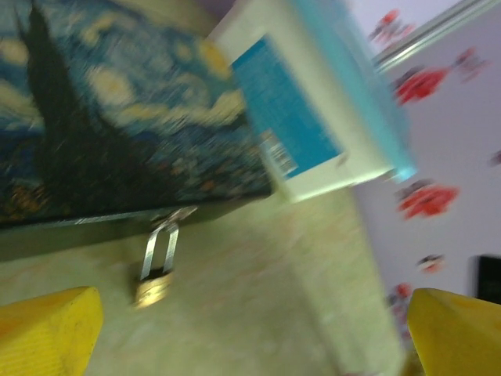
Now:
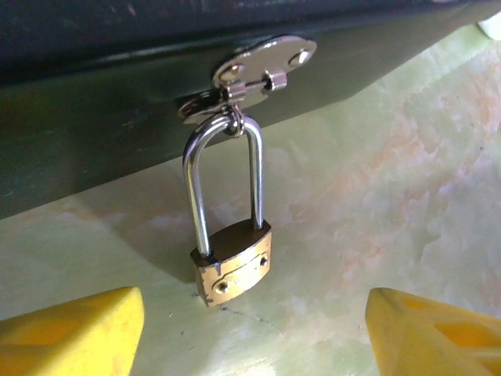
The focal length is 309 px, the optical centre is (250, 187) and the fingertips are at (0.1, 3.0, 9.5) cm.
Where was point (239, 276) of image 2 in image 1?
[153, 291]
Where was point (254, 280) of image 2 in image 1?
[159, 296]
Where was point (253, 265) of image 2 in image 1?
[162, 286]
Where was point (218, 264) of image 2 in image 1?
[147, 282]
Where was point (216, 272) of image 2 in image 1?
[145, 287]
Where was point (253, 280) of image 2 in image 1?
[159, 296]
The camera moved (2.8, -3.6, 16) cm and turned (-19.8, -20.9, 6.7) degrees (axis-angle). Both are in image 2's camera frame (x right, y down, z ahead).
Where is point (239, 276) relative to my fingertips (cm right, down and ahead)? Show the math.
Match in image 1: (153, 291)
Lens distortion: small
Without the rotation = (153, 291) rotated by (19.8, 20.9, -6.7) degrees = (277, 181)
Shift in y = 181 - 276 = -95 px
Pixels from centre = 181 - 187 = -6 px
Depth = (focal length * move down - pixels from centre * move ahead) / shift = (309 * (-3.6) - (-6) * 16) / (-95) = (-1112.4 - (-96)) / (-95) = -1016.4 / (-95) = 10.7 cm
Right of the camera = (x - centre x) * depth / focal length = (239 - 250) * 10.7 / 309 = -0.4 cm
Down from the camera = (y - centre y) * depth / focal length = (276 - 187) * 10.7 / 309 = 3.1 cm
From the fingertips = (right, down, depth) - fingertips = (-0.4, 3.1, 10.7) - (0.1, 3.0, 9.5) = (-0.5, 0.1, 1.2) cm
Between the fingers? maybe
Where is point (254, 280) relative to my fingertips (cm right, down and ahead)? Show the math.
Match in image 1: (159, 296)
Lens distortion: small
Without the rotation = (159, 296) rotated by (19.8, 20.9, -6.7) degrees = (283, 185)
Shift in y = 185 - 280 = -95 px
Pixels from centre = 185 - 187 = -2 px
Depth = (focal length * move down - pixels from centre * move ahead) / shift = (309 * (-3.6) - (-2) * 16) / (-95) = (-1112.4 - (-32)) / (-95) = -1080.4 / (-95) = 11.4 cm
Right of the camera = (x - centre x) * depth / focal length = (254 - 250) * 11.4 / 309 = 0.1 cm
Down from the camera = (y - centre y) * depth / focal length = (280 - 187) * 11.4 / 309 = 3.4 cm
From the fingertips = (right, down, depth) - fingertips = (0.1, 3.4, 11.4) - (0.1, 3.0, 9.5) = (0.0, 0.4, 1.9) cm
Between the fingers? maybe
